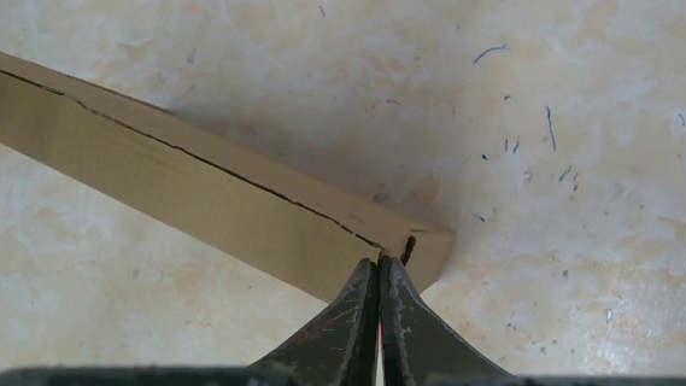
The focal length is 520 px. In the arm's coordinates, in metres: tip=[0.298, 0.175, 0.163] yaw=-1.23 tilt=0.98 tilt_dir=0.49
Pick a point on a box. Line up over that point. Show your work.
Box: pixel (250, 205)
Going straight down, the gripper lands at: (437, 259)
Gap right in the image ≈ -0.047 m
Gap up in the image ≈ 0.020 m
Image right, in the arm's axes = (cos(yaw), sin(yaw)) = (cos(-1.23), sin(-1.23)) = (0.334, -0.942)
Image up, in the arm's axes = (-sin(yaw), cos(yaw)) = (0.942, 0.334)
Move = gap right × image right + gap up × image up = -0.047 × (0.334, -0.942) + 0.020 × (0.942, 0.334) = (0.003, 0.051) m
Goal = tip + move = (0.298, 0.175) + (0.003, 0.051) = (0.301, 0.226) m
Length of the move = √(0.003² + 0.051²) = 0.051 m
Lined up before moving (within 0.02 m)? 0.051 ≥ 0.02, so no
